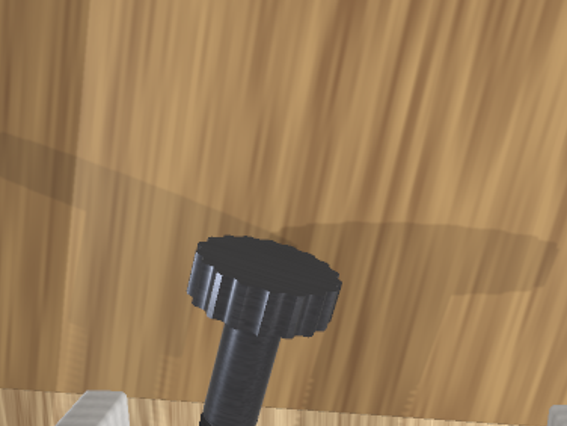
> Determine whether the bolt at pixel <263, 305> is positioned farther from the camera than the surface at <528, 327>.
No
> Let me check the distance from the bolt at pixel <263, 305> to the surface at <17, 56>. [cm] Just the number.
10.1
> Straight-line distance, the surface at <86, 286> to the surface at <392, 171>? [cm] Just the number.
10.0
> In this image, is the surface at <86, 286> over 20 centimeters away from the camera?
No
